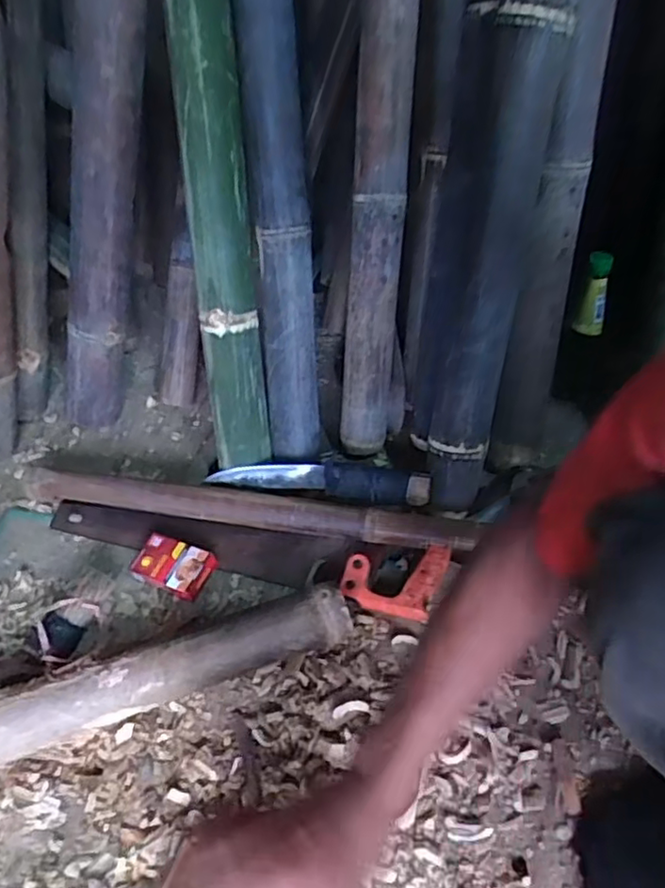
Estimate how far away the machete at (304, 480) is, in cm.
79.2
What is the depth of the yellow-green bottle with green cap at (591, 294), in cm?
82.9
